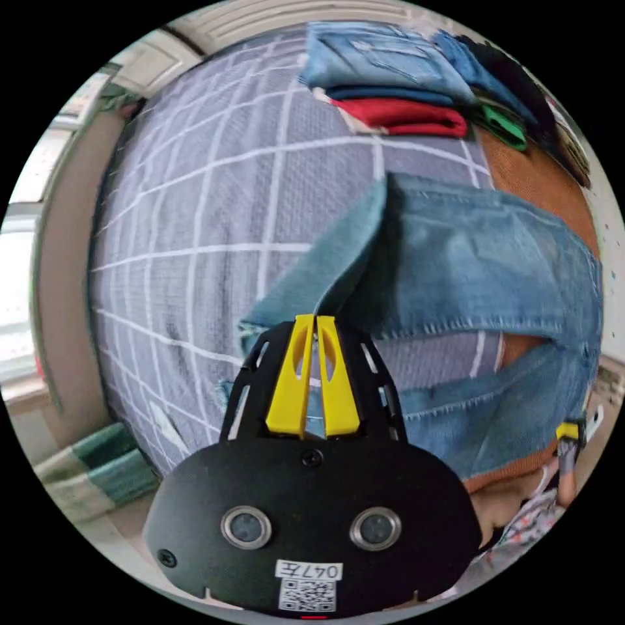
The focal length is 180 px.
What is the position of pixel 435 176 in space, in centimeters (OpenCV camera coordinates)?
(20.3, -23.7, 21.0)

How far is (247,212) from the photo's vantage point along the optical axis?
29.2 cm

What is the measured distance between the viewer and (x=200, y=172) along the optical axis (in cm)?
29.7

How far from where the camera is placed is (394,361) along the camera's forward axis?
0.264m

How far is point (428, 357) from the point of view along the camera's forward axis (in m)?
0.251

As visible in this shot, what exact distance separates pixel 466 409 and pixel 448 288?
0.216 m

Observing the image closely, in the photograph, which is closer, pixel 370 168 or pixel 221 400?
pixel 370 168

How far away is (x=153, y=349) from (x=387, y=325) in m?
0.588

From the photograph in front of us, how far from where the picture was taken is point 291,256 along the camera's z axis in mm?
286

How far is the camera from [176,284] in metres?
0.341

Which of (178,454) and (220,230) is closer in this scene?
(220,230)

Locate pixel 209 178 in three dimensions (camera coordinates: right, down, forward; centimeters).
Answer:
(-23.4, -30.9, 29.5)

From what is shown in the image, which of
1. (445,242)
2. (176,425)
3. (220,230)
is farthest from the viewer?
(176,425)

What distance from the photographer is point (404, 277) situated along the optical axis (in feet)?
0.801

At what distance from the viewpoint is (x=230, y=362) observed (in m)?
0.331

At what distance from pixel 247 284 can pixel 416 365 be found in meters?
0.313

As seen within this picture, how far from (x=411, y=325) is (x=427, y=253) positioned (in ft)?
0.366

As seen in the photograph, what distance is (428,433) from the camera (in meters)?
0.258

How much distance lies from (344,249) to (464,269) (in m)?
0.195

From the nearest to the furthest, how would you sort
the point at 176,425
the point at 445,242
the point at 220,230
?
the point at 445,242 < the point at 220,230 < the point at 176,425

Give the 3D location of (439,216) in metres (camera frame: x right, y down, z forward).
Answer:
(0.196, -0.159, 0.223)

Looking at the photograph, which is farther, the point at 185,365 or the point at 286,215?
the point at 185,365

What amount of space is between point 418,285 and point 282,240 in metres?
0.226
